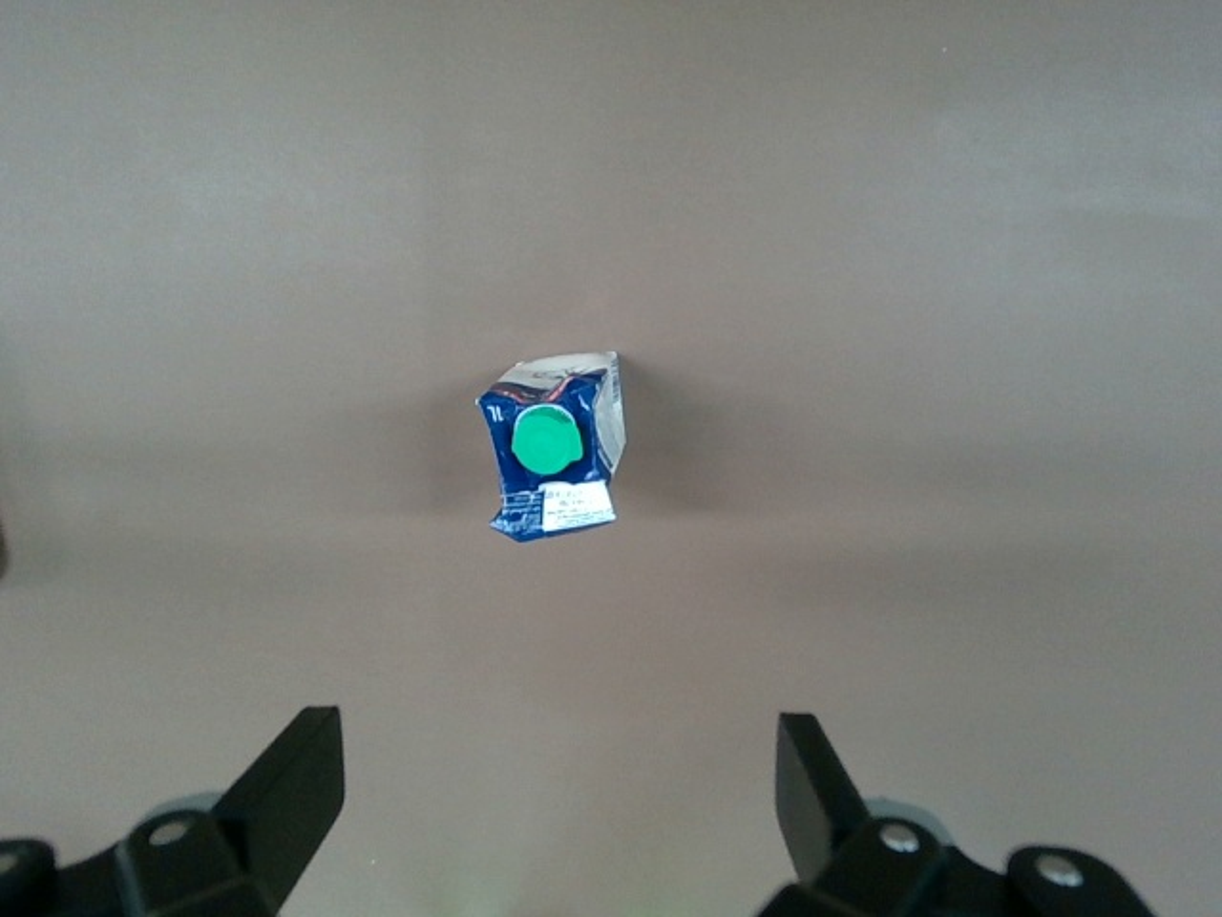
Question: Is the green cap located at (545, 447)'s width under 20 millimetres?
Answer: No.

